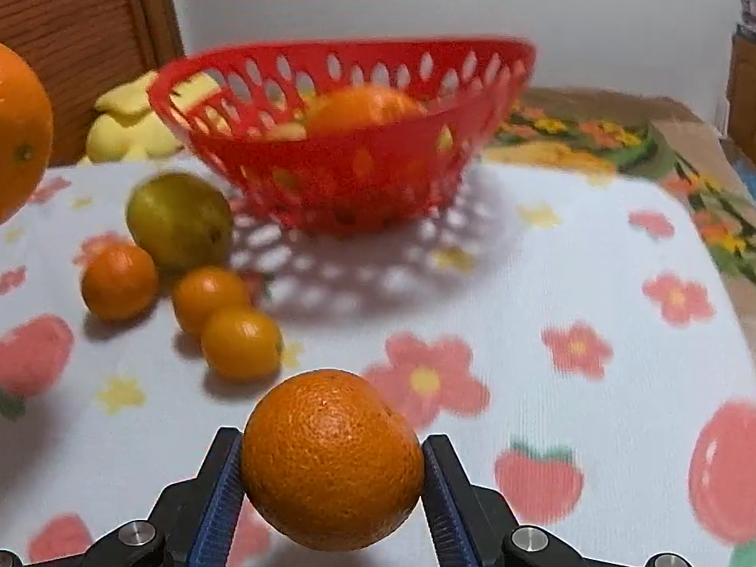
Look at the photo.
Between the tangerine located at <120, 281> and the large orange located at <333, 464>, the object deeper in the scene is the tangerine.
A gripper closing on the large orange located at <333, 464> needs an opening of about 44 mm.
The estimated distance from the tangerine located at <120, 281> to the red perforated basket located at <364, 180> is 138 mm.
